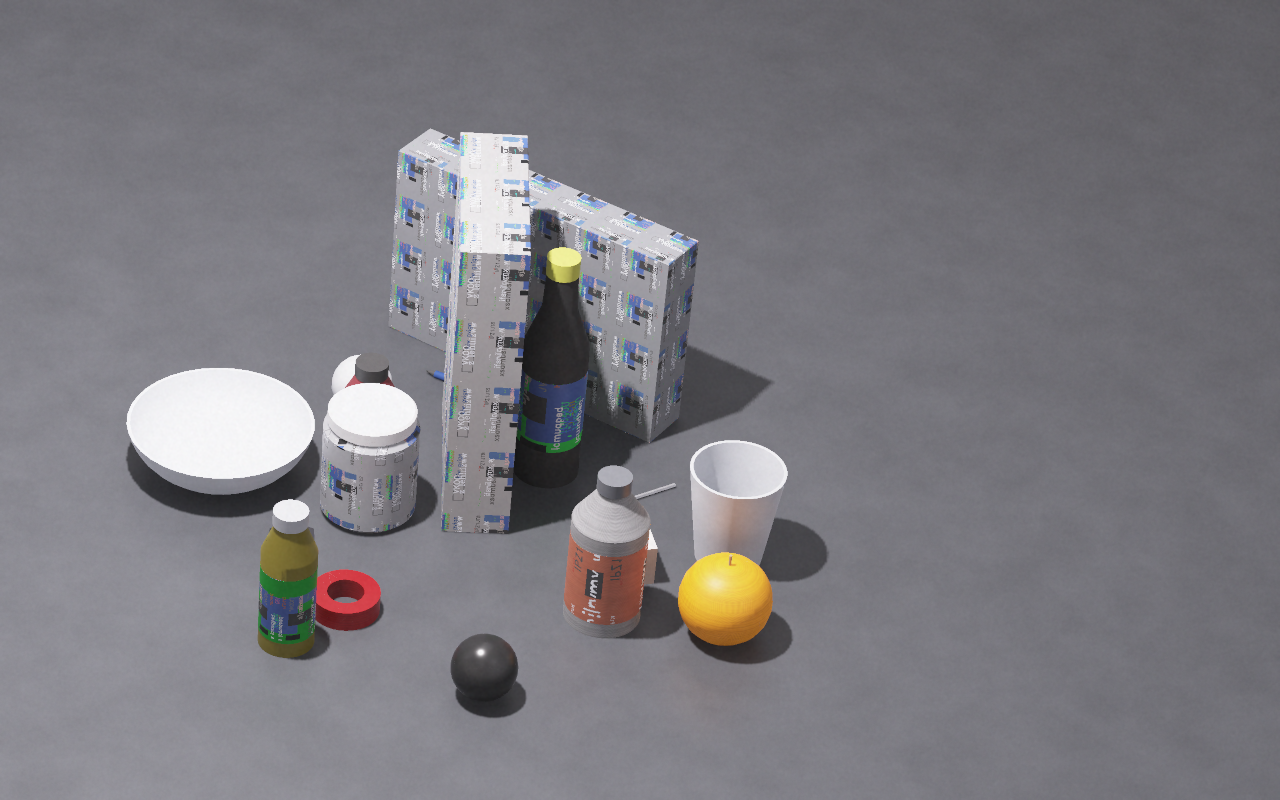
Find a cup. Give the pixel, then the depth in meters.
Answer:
(734, 498), 3.264 meters

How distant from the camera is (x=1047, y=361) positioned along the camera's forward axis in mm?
3644

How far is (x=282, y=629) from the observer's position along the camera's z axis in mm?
3171

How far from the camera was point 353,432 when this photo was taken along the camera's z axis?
3.272 m

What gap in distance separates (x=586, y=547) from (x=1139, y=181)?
0.987m

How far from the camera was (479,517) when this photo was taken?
3.339 m

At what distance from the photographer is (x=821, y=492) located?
3.442 meters

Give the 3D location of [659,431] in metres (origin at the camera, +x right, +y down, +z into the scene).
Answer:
(0.018, 0.029, 3.489)

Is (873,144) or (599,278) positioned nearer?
(599,278)

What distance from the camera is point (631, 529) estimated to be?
3.190 metres

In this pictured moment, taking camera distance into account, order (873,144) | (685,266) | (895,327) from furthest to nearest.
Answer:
(873,144), (895,327), (685,266)

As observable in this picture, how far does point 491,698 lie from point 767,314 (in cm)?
66.7

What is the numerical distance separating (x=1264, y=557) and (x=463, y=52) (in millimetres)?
1091

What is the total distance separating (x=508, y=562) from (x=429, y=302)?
33.9cm

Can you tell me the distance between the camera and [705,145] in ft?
12.831

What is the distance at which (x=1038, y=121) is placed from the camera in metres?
4.007

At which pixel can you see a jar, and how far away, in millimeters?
(370, 458), 3281 millimeters

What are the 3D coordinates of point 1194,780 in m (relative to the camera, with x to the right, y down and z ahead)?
(0.463, 0.318, 3.160)

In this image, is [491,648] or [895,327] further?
[895,327]
